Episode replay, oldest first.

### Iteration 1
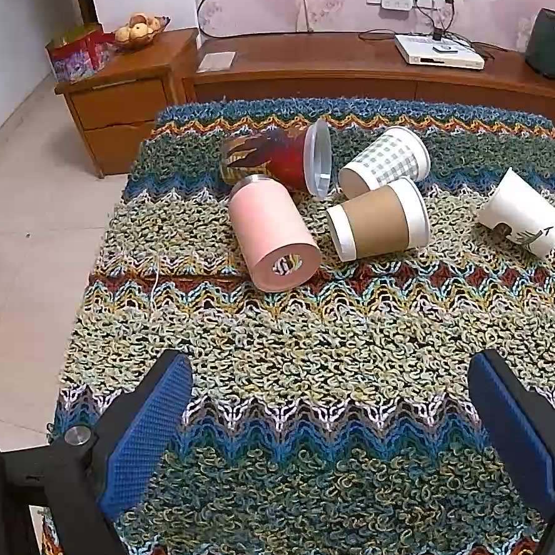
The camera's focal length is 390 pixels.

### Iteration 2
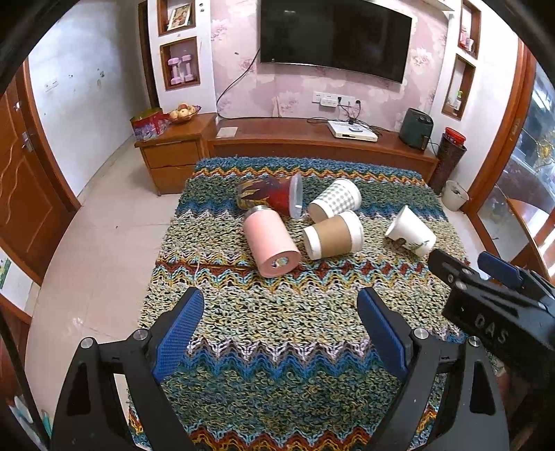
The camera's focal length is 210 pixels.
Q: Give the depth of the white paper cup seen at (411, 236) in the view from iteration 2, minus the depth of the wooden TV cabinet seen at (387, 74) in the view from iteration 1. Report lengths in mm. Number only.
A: -951
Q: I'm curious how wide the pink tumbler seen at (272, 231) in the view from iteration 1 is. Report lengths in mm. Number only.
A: 61
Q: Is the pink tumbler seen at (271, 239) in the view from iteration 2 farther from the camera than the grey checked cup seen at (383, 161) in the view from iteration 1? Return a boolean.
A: false
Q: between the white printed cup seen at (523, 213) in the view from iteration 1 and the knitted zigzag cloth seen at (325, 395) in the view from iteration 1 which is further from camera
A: white printed cup
